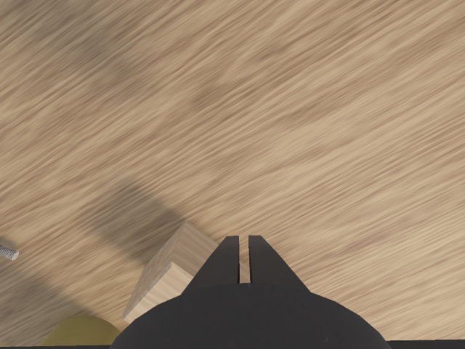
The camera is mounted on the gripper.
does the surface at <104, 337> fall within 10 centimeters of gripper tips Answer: no
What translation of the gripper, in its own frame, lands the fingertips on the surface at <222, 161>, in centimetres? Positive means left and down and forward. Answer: (1.1, -0.9, 7.7)
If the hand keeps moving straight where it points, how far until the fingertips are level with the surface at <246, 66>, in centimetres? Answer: 7.8
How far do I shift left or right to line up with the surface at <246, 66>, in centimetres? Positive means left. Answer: -0.2
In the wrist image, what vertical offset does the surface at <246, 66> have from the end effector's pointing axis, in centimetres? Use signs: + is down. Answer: -6.2
